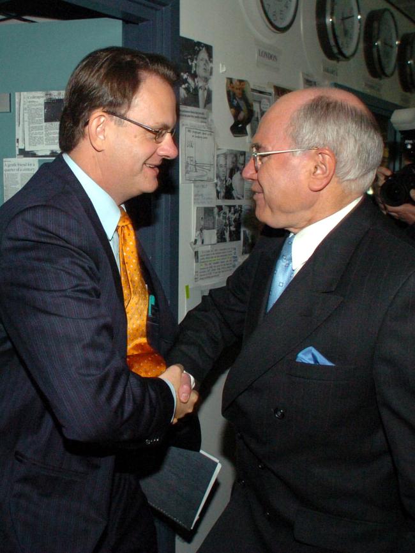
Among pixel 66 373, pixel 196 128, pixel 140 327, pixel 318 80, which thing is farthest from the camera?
pixel 318 80

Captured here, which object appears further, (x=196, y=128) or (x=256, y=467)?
(x=196, y=128)

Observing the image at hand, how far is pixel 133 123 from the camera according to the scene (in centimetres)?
150

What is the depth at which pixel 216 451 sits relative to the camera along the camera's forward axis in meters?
2.69

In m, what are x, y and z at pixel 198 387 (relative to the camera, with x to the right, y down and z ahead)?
(-0.03, 0.39, 1.85)

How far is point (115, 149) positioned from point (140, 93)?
17 centimetres

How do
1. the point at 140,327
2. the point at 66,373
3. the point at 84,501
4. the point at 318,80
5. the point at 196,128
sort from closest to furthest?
the point at 66,373 → the point at 84,501 → the point at 140,327 → the point at 196,128 → the point at 318,80

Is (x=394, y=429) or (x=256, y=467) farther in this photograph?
(x=256, y=467)

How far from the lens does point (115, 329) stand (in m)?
1.42

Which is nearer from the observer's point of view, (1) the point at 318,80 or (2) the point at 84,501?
(2) the point at 84,501

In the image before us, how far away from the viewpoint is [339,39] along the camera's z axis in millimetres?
3400

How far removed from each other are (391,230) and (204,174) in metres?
1.17

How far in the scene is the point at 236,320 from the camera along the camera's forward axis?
194cm

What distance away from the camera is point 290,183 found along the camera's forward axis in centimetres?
152

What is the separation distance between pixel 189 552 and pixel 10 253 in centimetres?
197

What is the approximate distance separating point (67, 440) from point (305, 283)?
2.50ft

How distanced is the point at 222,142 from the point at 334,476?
165cm

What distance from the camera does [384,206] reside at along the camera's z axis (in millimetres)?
2805

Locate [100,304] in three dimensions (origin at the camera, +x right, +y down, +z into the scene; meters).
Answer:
(-0.26, 0.07, 1.28)

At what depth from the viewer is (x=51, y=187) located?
1353mm

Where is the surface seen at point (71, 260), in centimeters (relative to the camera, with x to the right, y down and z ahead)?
(-32, -4, 124)

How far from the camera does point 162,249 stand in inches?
88.7

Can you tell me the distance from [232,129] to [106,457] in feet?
5.52
